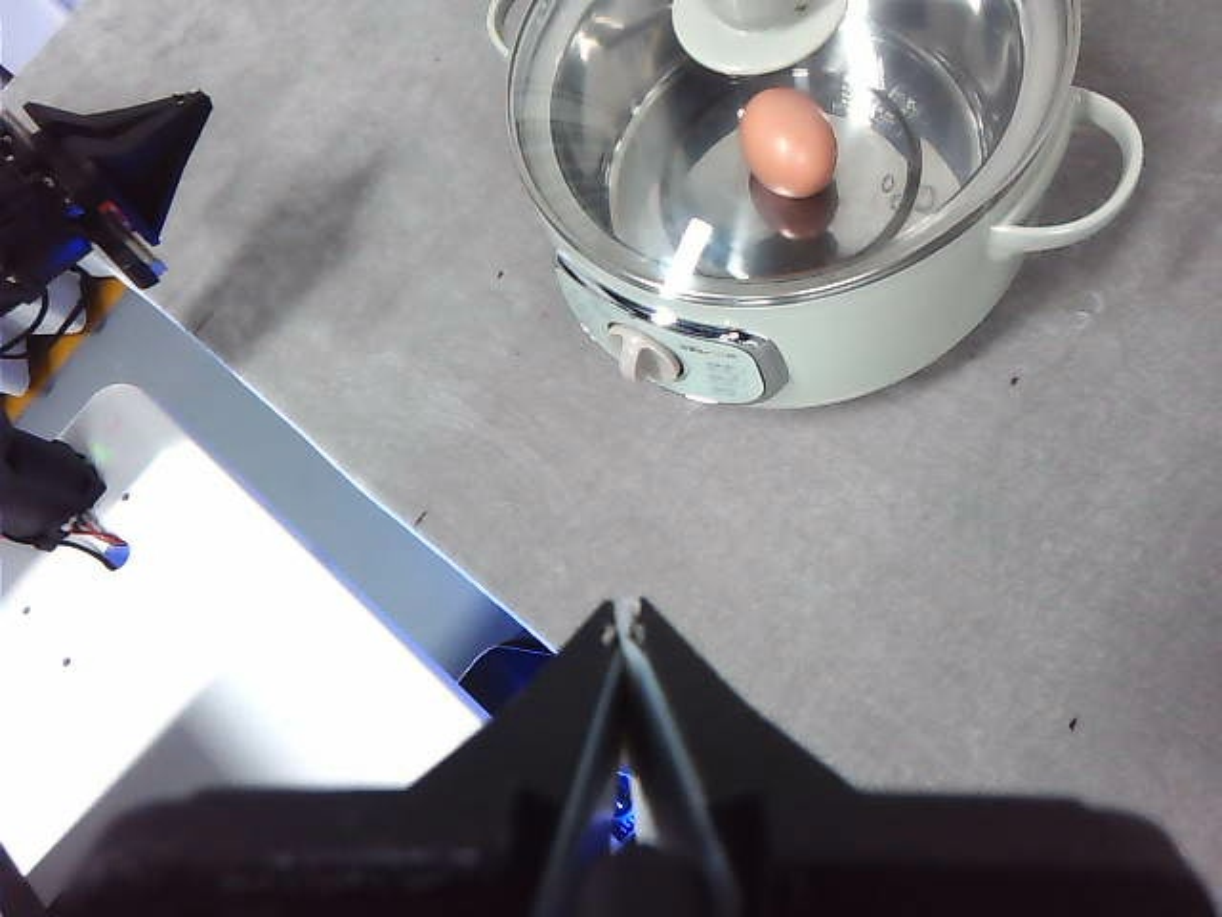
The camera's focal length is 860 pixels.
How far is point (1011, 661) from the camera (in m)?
0.402
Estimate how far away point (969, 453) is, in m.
0.436
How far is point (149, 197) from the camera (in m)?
0.472
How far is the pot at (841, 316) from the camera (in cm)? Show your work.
Physical span ≈ 23.7 cm
Edge pixels: (535, 205), (1125, 205)
Apparent span = 1125 − 535 = 590 px
Distance from the camera = focal length × physical span / apparent span = 860 × 23.7 / 590 = 34.5 cm
